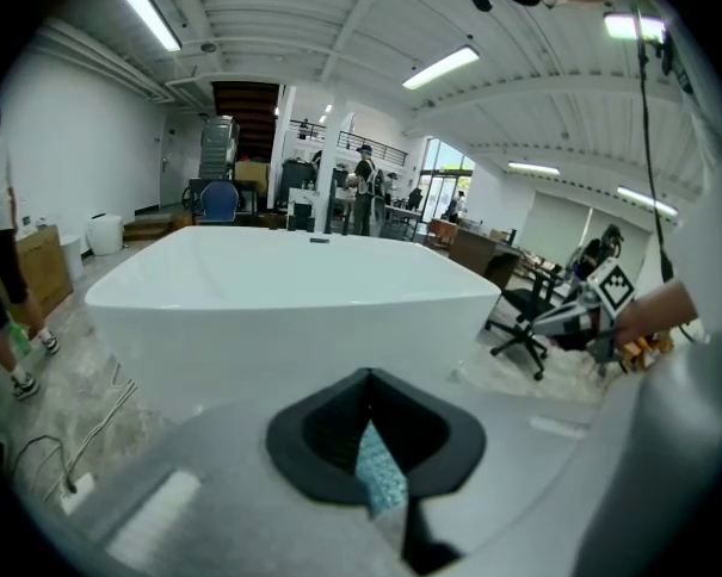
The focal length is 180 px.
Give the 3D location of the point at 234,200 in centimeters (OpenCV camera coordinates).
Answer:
(-150.4, -102.6, 175.6)

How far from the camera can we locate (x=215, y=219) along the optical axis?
159.6cm

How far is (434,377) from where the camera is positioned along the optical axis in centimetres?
82.6

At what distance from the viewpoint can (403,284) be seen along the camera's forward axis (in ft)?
4.093

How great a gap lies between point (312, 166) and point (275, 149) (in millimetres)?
718

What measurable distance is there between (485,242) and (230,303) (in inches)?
74.14

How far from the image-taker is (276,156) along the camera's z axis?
2.575 m

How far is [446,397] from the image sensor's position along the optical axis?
2.644 ft

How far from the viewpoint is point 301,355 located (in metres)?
0.430

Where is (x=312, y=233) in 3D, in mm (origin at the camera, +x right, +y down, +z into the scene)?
(-272, -307, 957)

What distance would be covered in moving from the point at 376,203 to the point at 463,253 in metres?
1.633

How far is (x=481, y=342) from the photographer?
1295 mm

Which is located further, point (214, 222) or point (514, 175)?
point (514, 175)

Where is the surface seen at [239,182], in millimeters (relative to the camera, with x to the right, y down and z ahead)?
(-1688, -1442, 1998)

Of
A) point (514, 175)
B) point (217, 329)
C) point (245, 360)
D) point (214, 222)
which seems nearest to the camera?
point (217, 329)

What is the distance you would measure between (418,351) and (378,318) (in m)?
0.273

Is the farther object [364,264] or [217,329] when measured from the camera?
[364,264]

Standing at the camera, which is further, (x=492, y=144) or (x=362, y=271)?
(x=492, y=144)

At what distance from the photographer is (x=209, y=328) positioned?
0.309 m

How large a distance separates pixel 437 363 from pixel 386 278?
2.085 ft

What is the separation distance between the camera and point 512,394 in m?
0.839

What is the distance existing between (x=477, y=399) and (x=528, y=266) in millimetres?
5263

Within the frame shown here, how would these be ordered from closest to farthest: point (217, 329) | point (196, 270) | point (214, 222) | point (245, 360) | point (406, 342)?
point (217, 329)
point (245, 360)
point (406, 342)
point (196, 270)
point (214, 222)
